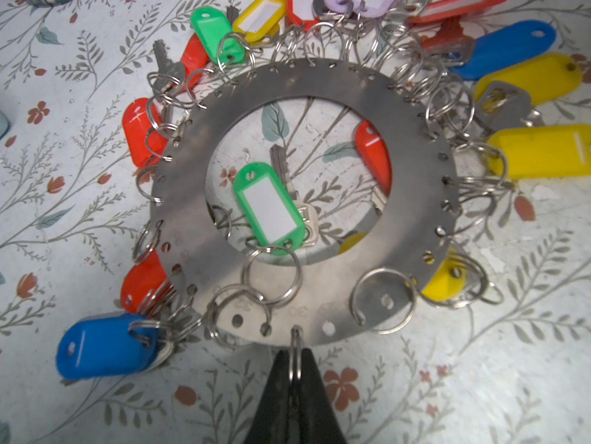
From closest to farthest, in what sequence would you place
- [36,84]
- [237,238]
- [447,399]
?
[447,399] < [237,238] < [36,84]

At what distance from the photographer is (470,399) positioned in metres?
0.089

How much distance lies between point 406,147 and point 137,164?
5.49 inches

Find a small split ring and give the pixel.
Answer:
(296, 346)

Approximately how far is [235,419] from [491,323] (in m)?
0.104

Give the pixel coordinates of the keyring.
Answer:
(420, 161)

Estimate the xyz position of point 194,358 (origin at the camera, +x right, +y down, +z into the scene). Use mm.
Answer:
(-43, 54, 105)

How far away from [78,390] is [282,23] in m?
0.212

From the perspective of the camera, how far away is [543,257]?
0.099 meters

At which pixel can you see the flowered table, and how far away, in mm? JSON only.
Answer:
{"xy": [512, 365], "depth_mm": 90}

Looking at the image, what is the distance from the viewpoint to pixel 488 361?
9.1 cm

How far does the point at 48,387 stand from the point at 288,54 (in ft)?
0.650

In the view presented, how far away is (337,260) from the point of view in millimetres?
98

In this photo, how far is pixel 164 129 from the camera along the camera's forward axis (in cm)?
14.2

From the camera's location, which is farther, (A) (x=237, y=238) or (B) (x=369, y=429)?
(A) (x=237, y=238)

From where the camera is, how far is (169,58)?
0.535 feet

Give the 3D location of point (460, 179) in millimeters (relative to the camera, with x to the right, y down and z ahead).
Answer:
(74, -18, 113)

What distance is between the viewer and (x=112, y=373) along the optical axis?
0.335 feet

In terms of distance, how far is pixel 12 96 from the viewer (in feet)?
0.563
